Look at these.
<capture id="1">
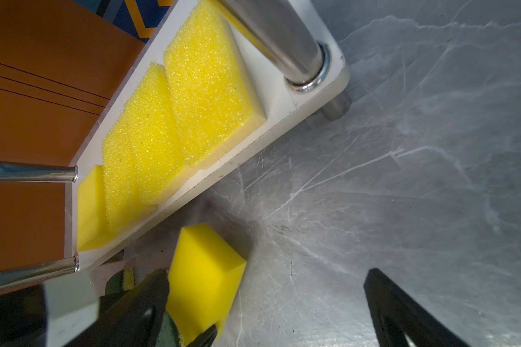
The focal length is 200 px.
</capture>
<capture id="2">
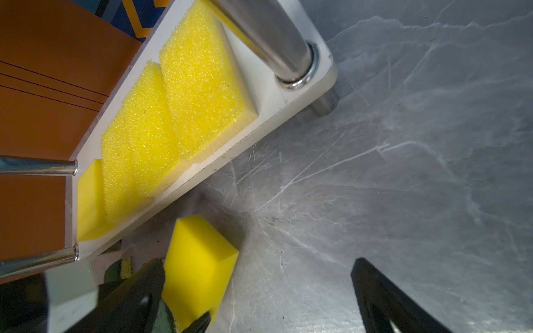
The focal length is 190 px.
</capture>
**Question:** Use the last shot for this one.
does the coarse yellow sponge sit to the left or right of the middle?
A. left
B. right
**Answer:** A.

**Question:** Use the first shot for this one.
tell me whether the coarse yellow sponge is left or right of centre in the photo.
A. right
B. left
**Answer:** B.

